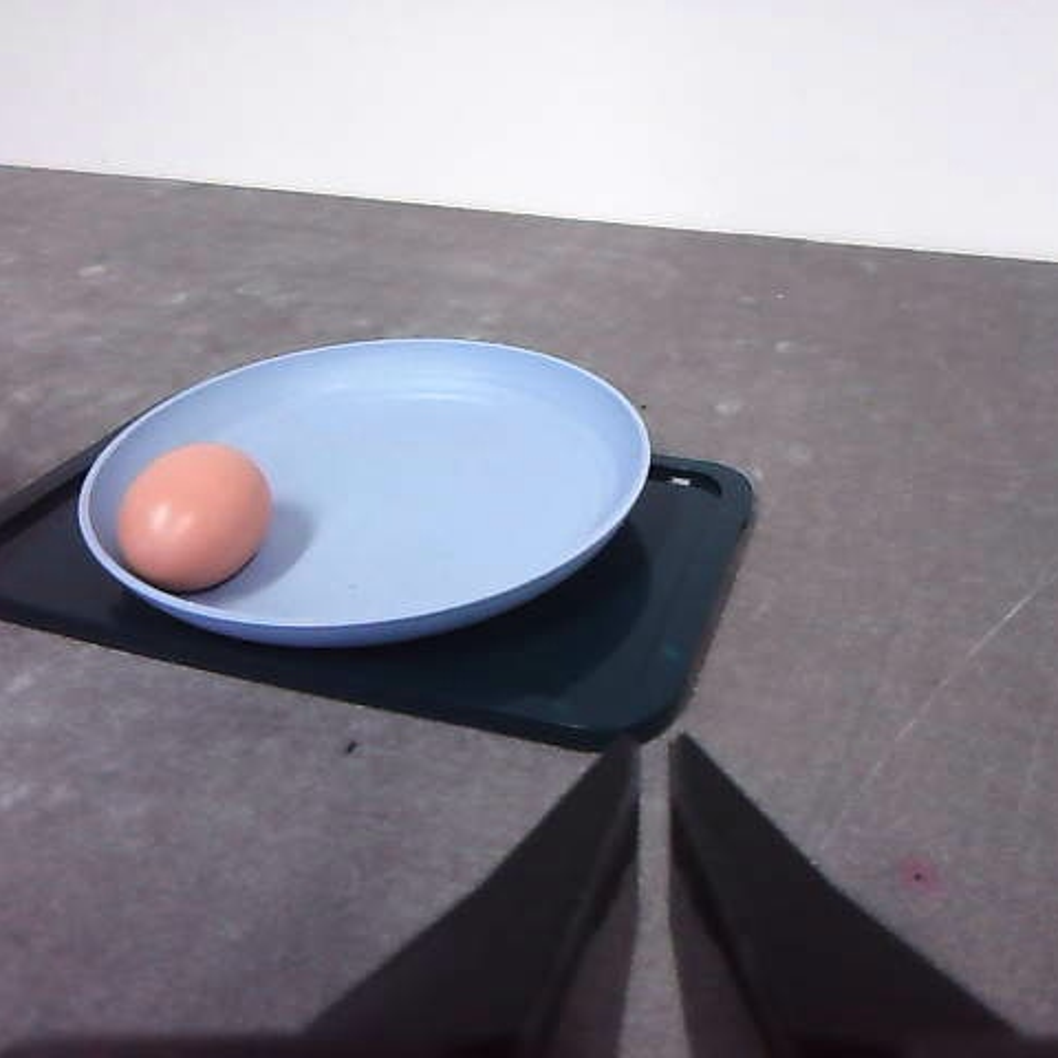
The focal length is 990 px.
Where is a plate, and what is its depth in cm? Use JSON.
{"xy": [446, 474], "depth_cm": 39.8}
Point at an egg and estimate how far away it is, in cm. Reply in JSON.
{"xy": [197, 512], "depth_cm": 31.8}
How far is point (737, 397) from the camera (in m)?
0.491
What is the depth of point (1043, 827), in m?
0.269
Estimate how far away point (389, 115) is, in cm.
73.5
